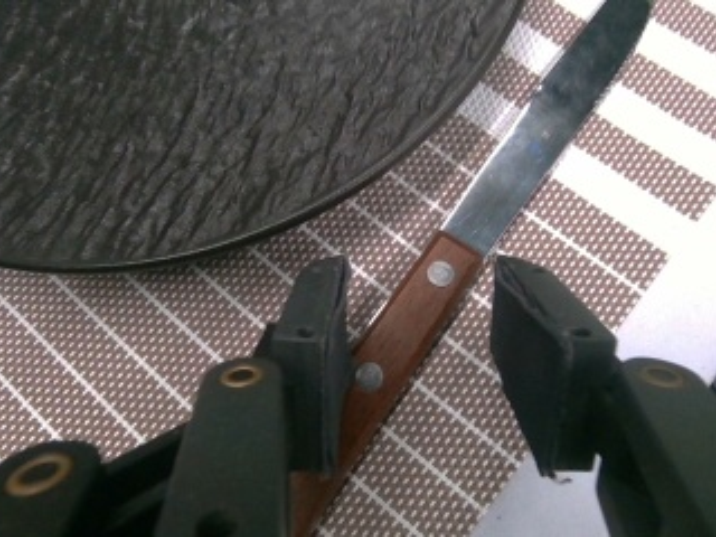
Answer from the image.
camera-to-knife handle seen at (403, 330) distance	11.5 centimeters.
front-most of pixel (291, 316), pixel (526, 482)	Pixel (291, 316).
pixel (291, 316) → the knife handle seen at (403, 330) length	4.3 centimeters.
camera depth of pixel (696, 191)	12.0 centimeters.
camera proximity pixel (710, 229) vs pixel (191, 515)	Pixel (191, 515).
